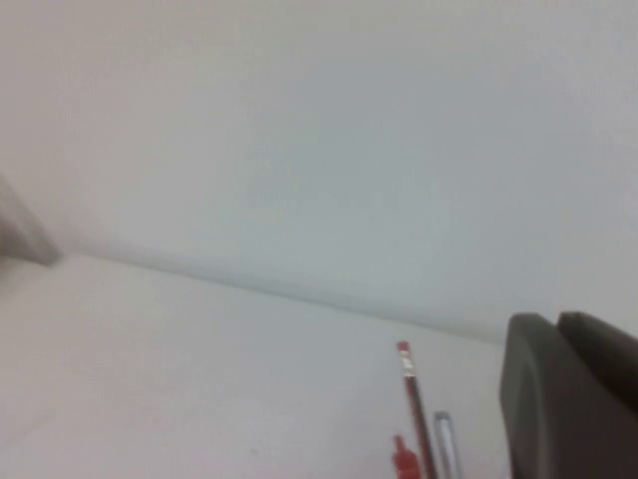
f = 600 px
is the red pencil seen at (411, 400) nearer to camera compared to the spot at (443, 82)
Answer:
No.
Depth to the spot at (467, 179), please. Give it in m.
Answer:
0.536 metres.
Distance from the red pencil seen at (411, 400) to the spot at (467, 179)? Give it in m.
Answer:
0.216 metres.
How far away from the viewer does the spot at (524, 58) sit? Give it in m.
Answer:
0.453 metres.
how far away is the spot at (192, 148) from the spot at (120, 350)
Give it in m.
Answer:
0.271 metres.
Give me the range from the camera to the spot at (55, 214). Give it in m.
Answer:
0.914 metres.
